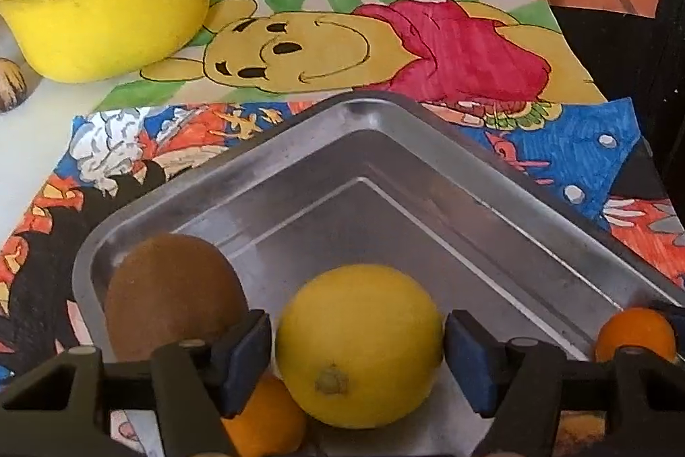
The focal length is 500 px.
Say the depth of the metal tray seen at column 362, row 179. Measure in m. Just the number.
0.258
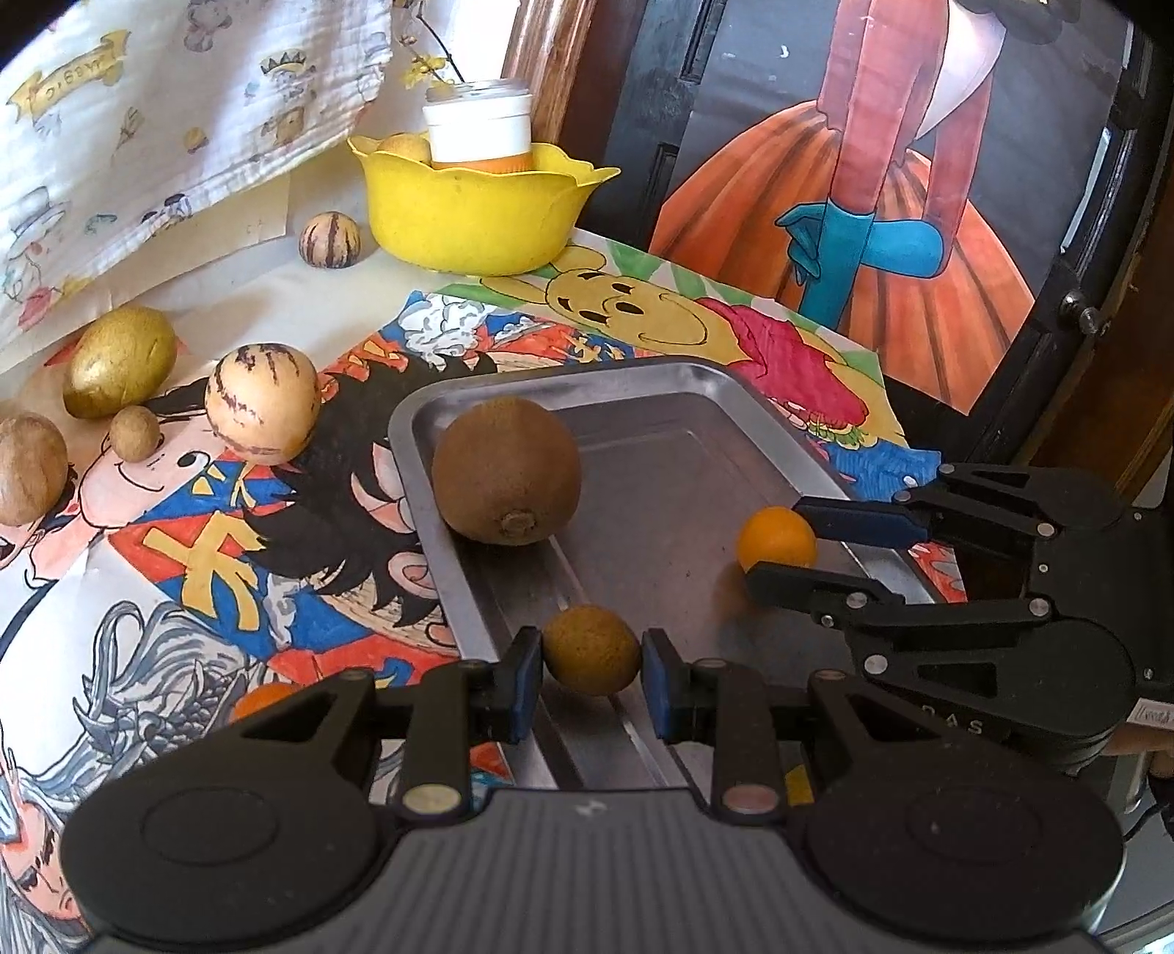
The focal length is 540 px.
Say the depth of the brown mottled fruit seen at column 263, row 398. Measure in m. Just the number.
0.179
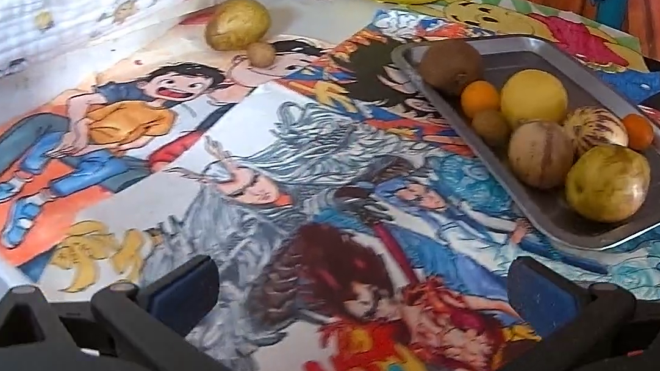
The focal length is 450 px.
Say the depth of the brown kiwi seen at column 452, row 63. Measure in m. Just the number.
0.382
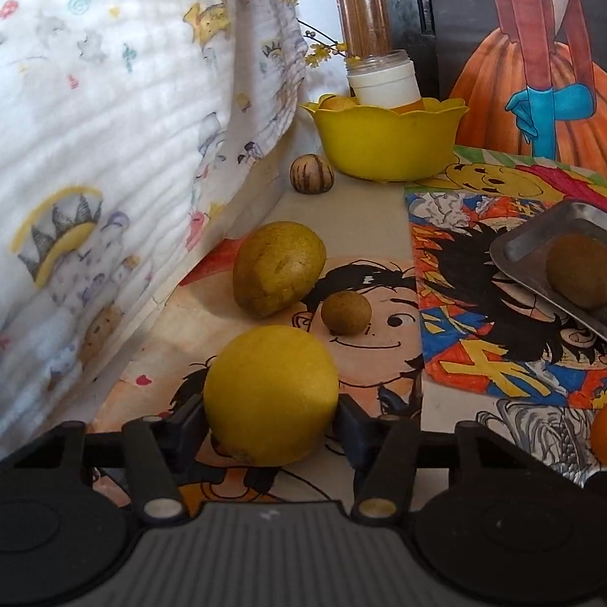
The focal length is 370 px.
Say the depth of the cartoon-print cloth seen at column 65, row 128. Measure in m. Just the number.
0.078
